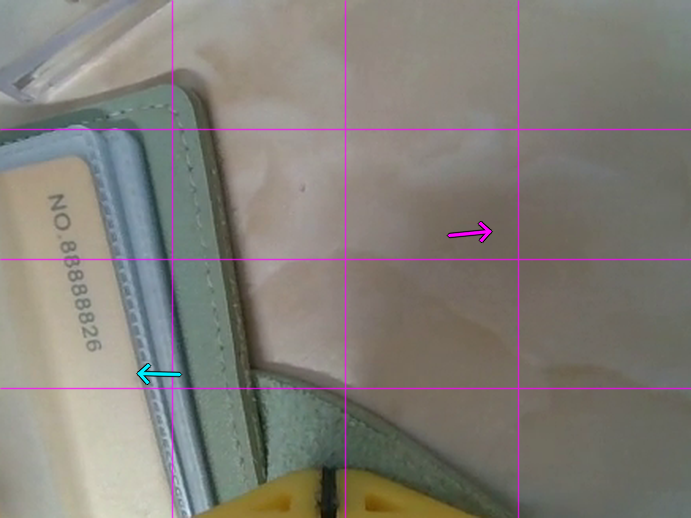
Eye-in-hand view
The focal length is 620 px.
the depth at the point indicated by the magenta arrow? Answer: 7.7 cm
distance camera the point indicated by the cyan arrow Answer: 9.2 cm
